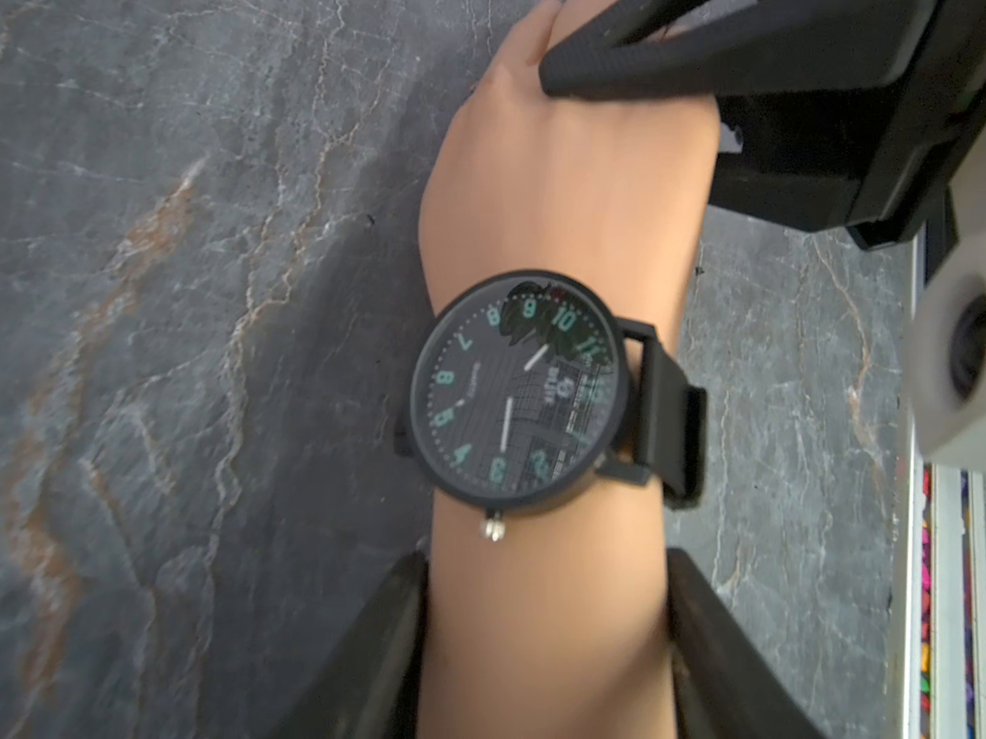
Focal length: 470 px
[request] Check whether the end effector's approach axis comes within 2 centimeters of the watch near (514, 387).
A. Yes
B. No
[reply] B
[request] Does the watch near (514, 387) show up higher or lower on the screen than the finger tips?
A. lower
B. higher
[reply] B
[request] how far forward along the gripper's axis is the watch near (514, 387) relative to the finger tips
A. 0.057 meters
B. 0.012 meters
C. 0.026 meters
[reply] B
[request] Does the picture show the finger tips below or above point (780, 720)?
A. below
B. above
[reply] B
